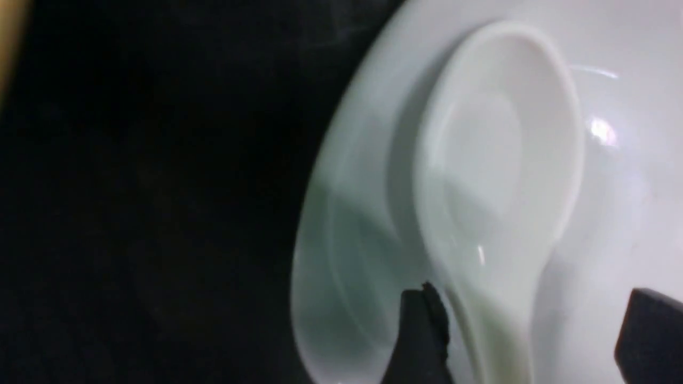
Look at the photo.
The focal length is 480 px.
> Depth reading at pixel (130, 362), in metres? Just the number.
0.15
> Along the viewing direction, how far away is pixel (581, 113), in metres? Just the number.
0.14
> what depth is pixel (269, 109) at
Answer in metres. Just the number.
0.13
